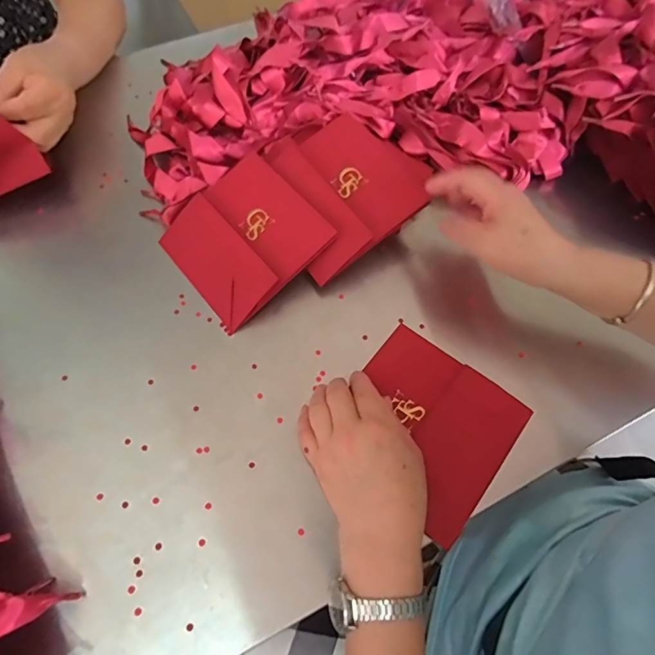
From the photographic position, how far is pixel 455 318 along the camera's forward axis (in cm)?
52.4

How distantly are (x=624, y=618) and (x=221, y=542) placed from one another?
26.4cm

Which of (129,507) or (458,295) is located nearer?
(129,507)

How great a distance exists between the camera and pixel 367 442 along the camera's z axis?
320 mm

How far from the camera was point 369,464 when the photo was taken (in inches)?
12.52

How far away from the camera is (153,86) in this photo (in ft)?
1.911

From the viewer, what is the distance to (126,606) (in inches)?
12.78

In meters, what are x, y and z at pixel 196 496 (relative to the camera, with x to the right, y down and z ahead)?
(-0.107, 0.138, 0.360)

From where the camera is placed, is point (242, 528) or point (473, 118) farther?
point (473, 118)

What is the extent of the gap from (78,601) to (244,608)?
0.124 metres

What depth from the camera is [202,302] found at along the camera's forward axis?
0.441 m

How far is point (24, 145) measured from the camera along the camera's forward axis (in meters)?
0.452

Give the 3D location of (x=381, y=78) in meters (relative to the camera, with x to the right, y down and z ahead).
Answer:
(0.062, -0.290, 0.513)

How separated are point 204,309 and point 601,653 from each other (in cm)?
38.5

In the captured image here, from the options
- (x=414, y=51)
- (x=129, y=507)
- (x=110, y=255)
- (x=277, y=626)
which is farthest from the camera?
(x=414, y=51)

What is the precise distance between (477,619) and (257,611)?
18.7 centimetres

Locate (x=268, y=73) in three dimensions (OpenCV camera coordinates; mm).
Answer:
(-64, -276, 479)

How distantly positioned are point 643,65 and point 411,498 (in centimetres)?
51.1

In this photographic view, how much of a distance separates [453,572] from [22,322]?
0.481 meters

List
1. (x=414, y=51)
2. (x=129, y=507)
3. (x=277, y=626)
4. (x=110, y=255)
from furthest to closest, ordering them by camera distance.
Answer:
(x=414, y=51) → (x=110, y=255) → (x=129, y=507) → (x=277, y=626)

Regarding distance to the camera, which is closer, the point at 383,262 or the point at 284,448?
the point at 284,448

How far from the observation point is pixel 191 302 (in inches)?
17.40

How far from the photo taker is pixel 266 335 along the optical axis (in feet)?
1.397
